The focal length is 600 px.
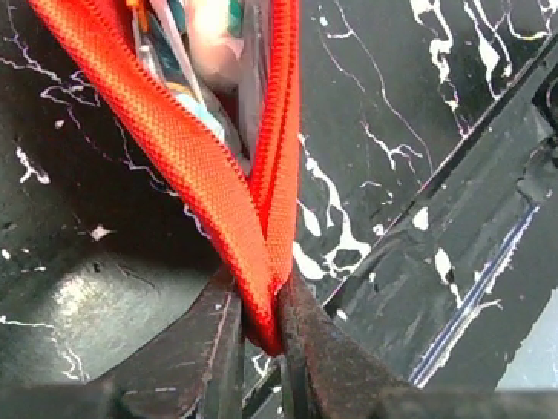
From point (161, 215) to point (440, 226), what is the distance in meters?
0.17

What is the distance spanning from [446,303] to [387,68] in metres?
0.13

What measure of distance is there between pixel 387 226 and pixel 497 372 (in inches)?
4.95

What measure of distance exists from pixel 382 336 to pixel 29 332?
173 millimetres

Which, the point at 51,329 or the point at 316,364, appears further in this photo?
the point at 51,329

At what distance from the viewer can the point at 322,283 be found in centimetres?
28.6

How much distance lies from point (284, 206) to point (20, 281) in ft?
0.38

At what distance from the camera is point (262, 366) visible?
26.8 cm

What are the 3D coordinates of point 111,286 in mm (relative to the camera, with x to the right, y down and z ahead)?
(-64, 29, 229)

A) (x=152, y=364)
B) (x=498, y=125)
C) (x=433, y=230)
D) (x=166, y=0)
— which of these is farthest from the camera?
(x=498, y=125)

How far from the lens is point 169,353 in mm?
91

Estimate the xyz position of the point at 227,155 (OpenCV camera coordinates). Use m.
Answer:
(-0.011, -0.012, 0.133)

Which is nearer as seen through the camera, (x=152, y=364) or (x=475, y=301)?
(x=152, y=364)

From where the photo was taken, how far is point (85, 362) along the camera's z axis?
22.3 cm

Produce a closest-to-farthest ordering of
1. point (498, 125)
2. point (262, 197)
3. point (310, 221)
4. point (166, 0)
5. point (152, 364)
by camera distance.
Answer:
point (152, 364) → point (262, 197) → point (166, 0) → point (310, 221) → point (498, 125)

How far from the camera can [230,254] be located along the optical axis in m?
0.13

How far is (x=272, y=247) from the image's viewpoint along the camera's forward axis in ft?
0.45

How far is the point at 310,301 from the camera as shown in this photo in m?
0.12

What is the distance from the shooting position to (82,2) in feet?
0.44

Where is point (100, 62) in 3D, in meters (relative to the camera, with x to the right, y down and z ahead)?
(-0.038, -0.031, 0.126)

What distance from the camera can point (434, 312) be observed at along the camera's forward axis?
0.33 metres

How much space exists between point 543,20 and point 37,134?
0.33 m

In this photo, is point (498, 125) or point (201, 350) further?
point (498, 125)
